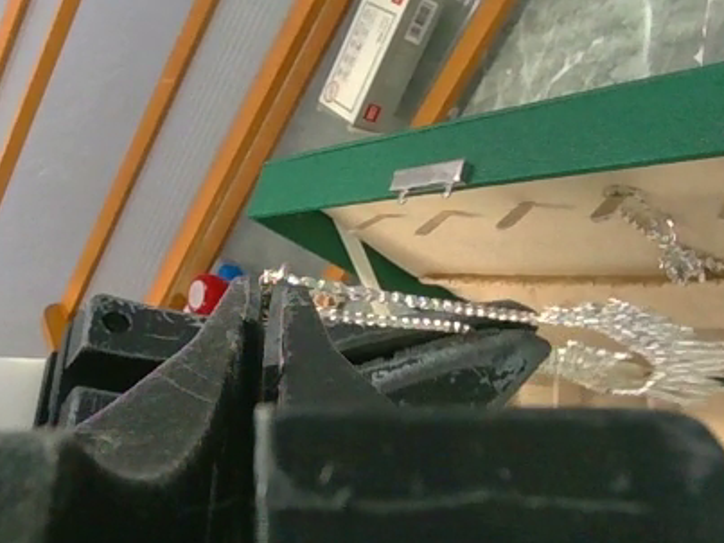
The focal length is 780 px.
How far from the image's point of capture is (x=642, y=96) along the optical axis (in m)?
0.223

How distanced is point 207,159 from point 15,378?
0.323 meters

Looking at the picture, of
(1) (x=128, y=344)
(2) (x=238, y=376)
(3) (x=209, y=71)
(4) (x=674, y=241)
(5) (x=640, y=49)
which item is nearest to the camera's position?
(2) (x=238, y=376)

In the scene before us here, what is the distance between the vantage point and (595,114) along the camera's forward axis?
23.2 centimetres

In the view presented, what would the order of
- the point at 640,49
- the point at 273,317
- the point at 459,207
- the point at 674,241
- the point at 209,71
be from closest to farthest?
the point at 273,317 < the point at 674,241 < the point at 459,207 < the point at 640,49 < the point at 209,71

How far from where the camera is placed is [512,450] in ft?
0.112

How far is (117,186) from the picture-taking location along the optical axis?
0.612 m

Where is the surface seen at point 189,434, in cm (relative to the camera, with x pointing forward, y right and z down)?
(7.5, -1.7, 1.5)

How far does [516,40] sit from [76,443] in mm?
544

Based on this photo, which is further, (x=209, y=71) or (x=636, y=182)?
(x=209, y=71)

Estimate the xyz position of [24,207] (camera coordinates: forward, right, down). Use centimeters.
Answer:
(71.7, -32.2, -6.0)

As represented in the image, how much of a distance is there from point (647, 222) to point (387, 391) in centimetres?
14.2

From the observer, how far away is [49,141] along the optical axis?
72.6cm

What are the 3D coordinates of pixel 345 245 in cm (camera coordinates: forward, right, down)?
(38.7, -0.9, -1.3)

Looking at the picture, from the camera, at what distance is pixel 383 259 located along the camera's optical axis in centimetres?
40.6

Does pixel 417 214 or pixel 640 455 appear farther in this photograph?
pixel 417 214

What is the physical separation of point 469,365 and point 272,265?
498mm

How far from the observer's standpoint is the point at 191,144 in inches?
21.55

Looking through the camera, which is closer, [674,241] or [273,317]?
[273,317]

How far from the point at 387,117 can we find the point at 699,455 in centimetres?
56.7

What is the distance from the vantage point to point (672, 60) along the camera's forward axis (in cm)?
45.2

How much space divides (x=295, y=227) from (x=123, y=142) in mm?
478

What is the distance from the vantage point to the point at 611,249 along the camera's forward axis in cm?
32.2
